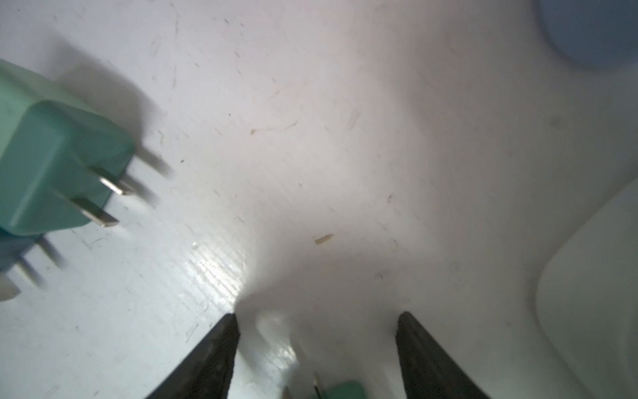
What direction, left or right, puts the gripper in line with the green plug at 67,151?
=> left
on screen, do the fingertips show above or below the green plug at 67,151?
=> below
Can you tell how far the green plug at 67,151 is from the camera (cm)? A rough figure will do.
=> 7
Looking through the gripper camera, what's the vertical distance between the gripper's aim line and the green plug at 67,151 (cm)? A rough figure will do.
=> 7 up
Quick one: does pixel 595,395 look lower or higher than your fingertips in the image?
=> lower
